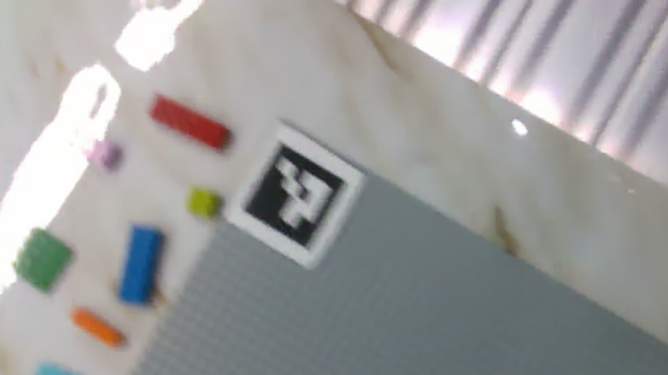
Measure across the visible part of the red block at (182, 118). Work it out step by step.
Real size ≈ 5.3 cm
Edge pixels: (153, 104), (226, 141)
Size in pixels = √((226 - 153)² + (141 - 104)²) = 82 px
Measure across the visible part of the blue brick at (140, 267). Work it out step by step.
Real size ≈ 4.9 cm
Edge pixels: (132, 303), (149, 227)
Size in pixels = √((149 - 132)² + (303 - 227)²) = 78 px
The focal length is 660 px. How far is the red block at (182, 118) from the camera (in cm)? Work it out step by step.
Distance from the camera = focal length × real size / size in pixels = 660 × 5.3 / 82 = 42.7 cm
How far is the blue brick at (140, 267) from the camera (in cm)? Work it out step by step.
Distance from the camera = focal length × real size / size in pixels = 660 × 4.9 / 78 = 41.5 cm
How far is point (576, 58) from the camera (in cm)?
43.5
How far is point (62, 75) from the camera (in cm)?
43.4
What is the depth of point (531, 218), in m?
0.426
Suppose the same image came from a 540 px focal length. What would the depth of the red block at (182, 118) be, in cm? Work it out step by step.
Distance from the camera = focal length × real size / size in pixels = 540 × 5.3 / 82 = 34.9 cm
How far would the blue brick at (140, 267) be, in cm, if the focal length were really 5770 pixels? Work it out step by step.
Distance from the camera = focal length × real size / size in pixels = 5770 × 4.9 / 78 = 362.5 cm
